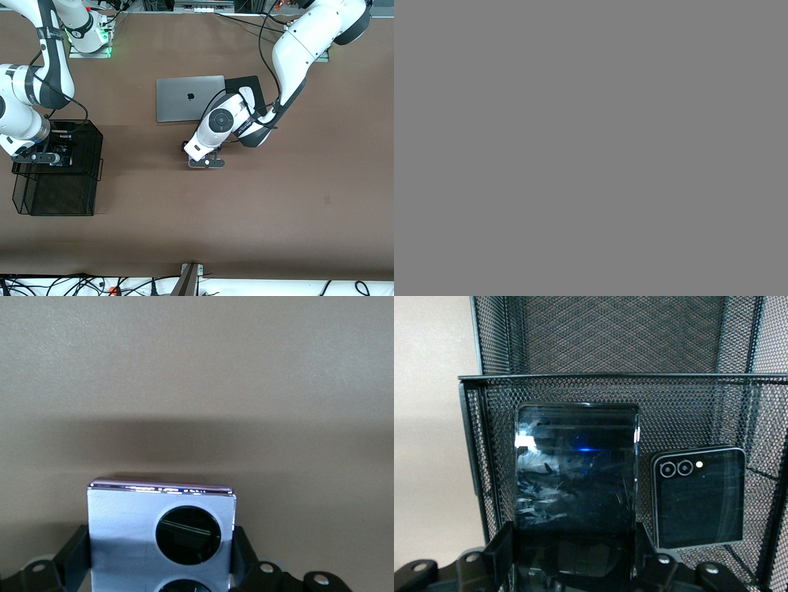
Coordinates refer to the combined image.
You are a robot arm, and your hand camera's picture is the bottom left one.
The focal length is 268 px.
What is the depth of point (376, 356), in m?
0.183
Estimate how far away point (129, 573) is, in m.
0.136
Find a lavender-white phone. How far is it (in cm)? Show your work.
Position in the image: (163, 542)
Edges: (90, 537), (231, 537)
Apparent size = 231 − 90 = 141 px
True size ≈ 7.1 cm
Depth = focal length × true size ÷ apparent size = 268 × 7.1 ÷ 141 = 13.5 cm
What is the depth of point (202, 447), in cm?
17.1
